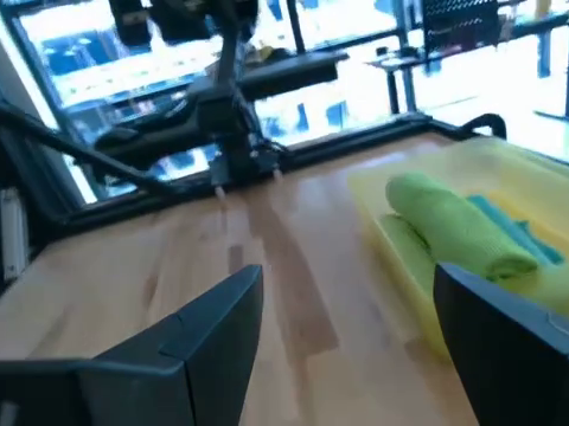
The depth of the point at (539, 18) is 94.3 in.
The estimated depth of the point at (464, 39) from the camera is 85.0 in.
The distance from the camera to the point at (10, 277) is 23.5 in.
Between the point at (519, 356) and the point at (539, 18), the distance is 123.4 in.
From the lens, the point at (519, 356) is about 2.6 in away.
The camera sees the point at (369, 241) at a depth of 17.3 in.
In the comparison between the point at (119, 195) and the point at (125, 303), the closer to the camera is the point at (125, 303).
